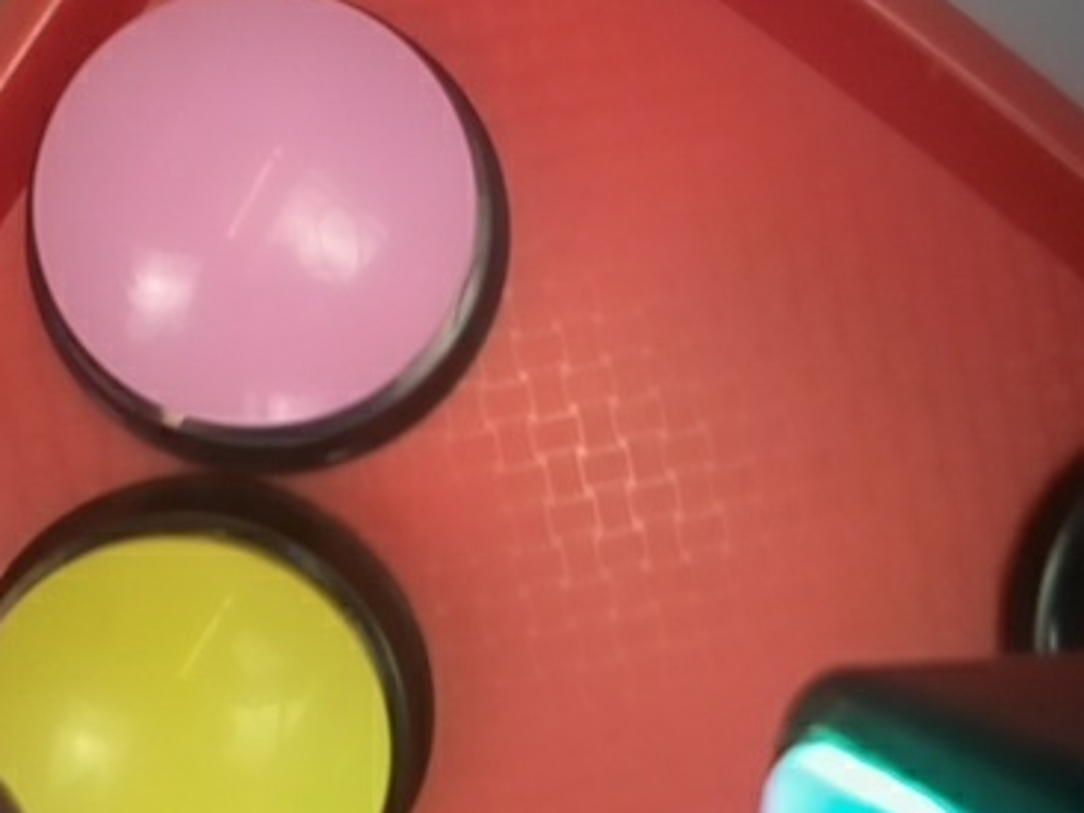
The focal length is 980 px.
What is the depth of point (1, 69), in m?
0.169
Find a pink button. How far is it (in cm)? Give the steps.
Position in the image: (273, 232)
Opposite edges: (37, 181), (500, 260)
Apparent size = sqrt((500 - 37)**2 + (260 - 181)**2) = 470 px
True size ~ 7.6 cm
Depth = focal length * true size / apparent size = 980 * 7.6 / 470 = 15.8 cm
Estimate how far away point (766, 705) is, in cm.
19.6
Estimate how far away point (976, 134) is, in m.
0.185
